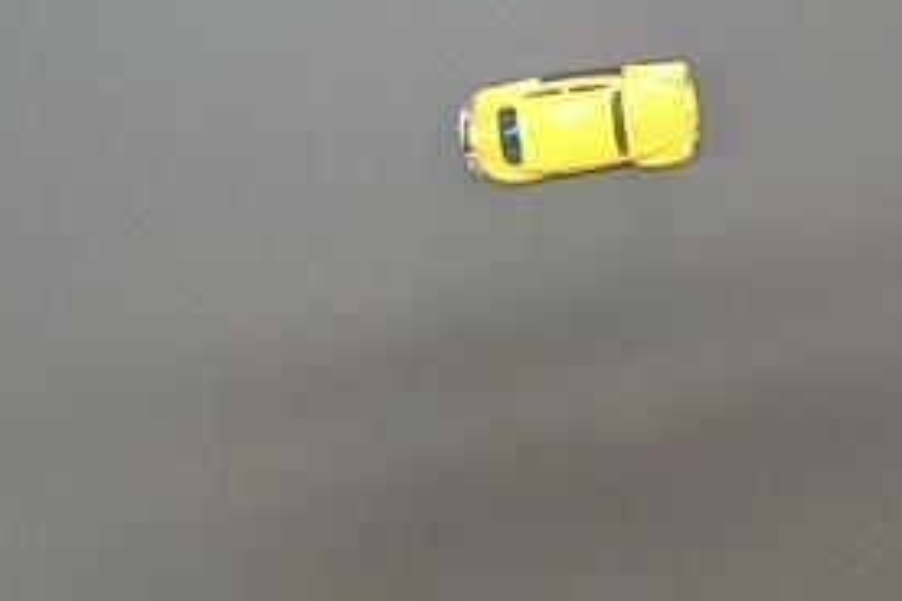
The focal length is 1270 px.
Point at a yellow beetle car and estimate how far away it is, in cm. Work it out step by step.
Position in the image: (576, 122)
Edge pixels: (458, 136), (699, 109)
Size in the image = √((699 - 458)² + (136 - 109)²) = 243 px
Real size ≈ 11.1 cm
Depth = focal length · real size / size in the image = 1270 · 11.1 / 243 = 58.0 cm
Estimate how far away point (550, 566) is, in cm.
64.3
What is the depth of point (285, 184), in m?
0.604
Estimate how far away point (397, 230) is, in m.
0.609
